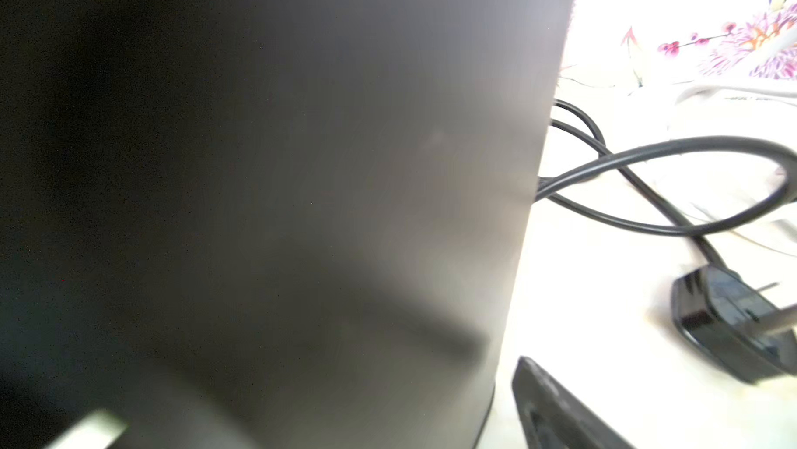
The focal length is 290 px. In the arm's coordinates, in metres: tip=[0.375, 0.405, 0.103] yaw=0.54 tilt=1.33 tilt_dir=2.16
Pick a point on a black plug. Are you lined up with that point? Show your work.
Black plug: at (705, 308)
Going straight down, the gripper lands at: (402, 446)
Error right in the picture ~ 0.163 m
Error up in the picture ~ 0.044 m
Picture right, in the arm's axes = (cos(yaw), sin(yaw)) = (cos(0.54), sin(0.54)) = (0.858, 0.514)
Picture up, in the arm's axes = (-sin(yaw), cos(yaw)) = (-0.514, 0.858)
Move = error right * picture right + error up * picture up = 0.163 * (0.858, 0.514) + 0.044 * (-0.514, 0.858) = (0.117, 0.122) m
Goal = tip + move = (0.375, 0.405) + (0.117, 0.122) = (0.492, 0.527) m
Length of the move = sqrt(0.117**2 + 0.122**2) = 0.169 m
Lined up (within 0.02 m)? 0.169 >= 0.02, so no
